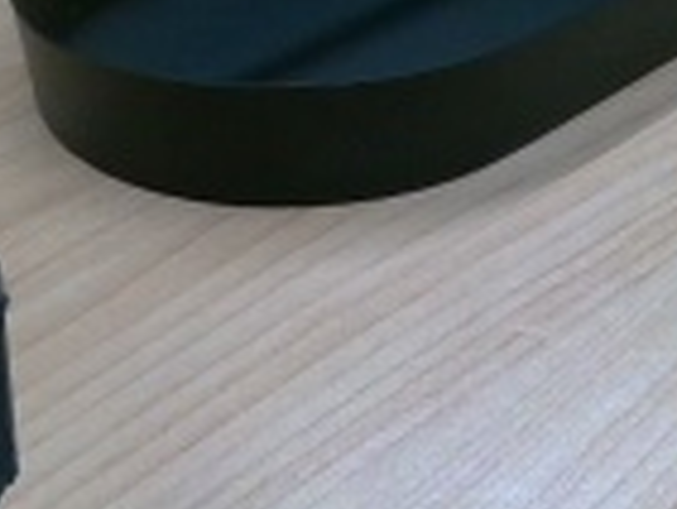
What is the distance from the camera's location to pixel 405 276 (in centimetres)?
21.5

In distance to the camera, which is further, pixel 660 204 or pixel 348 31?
pixel 348 31

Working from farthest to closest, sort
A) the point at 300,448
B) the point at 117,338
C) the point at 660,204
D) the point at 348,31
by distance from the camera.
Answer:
1. the point at 348,31
2. the point at 660,204
3. the point at 117,338
4. the point at 300,448

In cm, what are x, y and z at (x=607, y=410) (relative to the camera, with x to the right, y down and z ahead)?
(4.7, 2.7, 18.4)

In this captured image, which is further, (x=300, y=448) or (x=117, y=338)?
(x=117, y=338)

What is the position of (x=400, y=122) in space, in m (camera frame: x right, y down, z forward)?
(0.013, -0.028, 0.225)

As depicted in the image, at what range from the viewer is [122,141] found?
0.237m

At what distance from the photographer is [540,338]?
199 mm

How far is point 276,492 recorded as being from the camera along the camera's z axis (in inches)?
6.83

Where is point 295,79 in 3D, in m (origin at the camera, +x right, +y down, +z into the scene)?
(-0.012, -0.046, 0.277)

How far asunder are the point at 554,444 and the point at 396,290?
0.048 metres

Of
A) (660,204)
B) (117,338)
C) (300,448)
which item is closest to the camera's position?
(300,448)

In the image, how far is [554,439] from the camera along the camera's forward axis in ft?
0.590

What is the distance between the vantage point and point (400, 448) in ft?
0.589

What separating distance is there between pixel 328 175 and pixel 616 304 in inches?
2.64

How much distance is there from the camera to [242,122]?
0.221 metres

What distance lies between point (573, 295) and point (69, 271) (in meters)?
0.105

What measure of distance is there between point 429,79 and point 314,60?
6.9 cm

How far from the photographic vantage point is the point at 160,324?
20.7 centimetres

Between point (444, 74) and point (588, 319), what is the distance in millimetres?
61

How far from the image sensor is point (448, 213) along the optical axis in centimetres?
23.0

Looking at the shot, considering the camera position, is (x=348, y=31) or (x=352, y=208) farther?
(x=348, y=31)

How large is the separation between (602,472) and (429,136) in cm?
8.7
